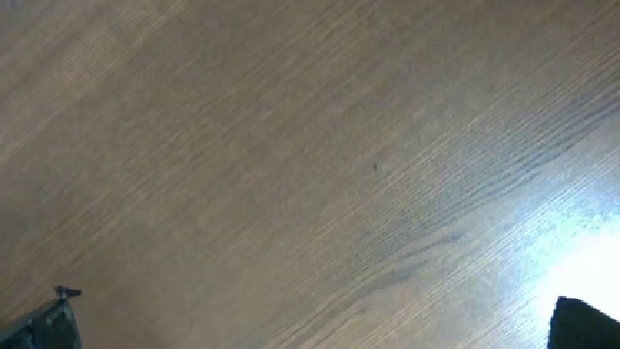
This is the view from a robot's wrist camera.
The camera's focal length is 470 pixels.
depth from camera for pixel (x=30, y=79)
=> 36.5cm
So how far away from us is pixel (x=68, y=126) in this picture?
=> 36.7cm
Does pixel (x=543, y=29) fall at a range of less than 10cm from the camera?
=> No
